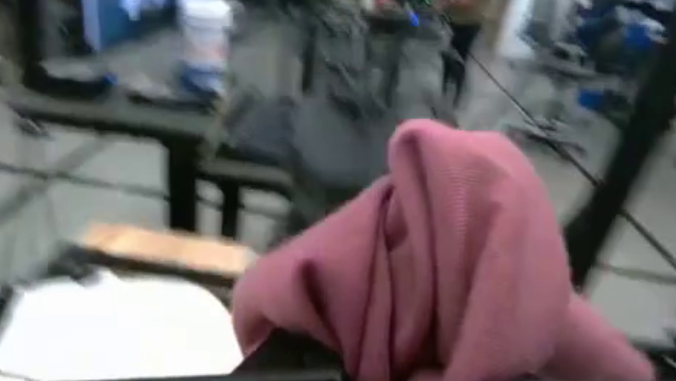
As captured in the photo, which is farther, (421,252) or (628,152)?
(628,152)

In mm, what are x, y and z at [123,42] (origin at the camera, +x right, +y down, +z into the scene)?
(-428, -295, 909)

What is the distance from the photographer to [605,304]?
7.757 feet

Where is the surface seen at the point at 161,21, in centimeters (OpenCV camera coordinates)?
(-40.7, -38.9, 105.3)

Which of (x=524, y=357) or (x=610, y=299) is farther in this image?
(x=610, y=299)

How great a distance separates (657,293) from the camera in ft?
8.345

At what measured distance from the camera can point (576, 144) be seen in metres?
4.369

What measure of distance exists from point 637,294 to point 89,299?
2.712 metres

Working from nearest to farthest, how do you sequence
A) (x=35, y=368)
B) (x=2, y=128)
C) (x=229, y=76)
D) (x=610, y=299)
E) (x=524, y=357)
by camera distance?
1. (x=524, y=357)
2. (x=35, y=368)
3. (x=229, y=76)
4. (x=610, y=299)
5. (x=2, y=128)

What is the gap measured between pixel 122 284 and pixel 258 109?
2.260 feet

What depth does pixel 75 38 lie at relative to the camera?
2.598 feet

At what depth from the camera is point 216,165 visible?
96.3 cm

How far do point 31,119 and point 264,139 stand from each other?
49.8 centimetres

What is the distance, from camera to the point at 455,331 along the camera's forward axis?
69 millimetres

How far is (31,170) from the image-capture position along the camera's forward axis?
8.547 ft

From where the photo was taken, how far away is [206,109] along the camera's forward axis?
1.001 m

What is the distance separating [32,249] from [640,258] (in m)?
3.262

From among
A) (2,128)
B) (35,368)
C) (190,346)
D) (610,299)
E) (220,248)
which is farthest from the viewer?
(2,128)

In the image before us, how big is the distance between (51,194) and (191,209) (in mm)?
1867

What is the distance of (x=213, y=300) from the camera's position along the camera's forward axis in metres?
0.647

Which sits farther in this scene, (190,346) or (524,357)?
(190,346)

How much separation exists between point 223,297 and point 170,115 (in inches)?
18.12

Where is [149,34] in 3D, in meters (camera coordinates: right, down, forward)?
(-0.415, -0.344, 1.007)
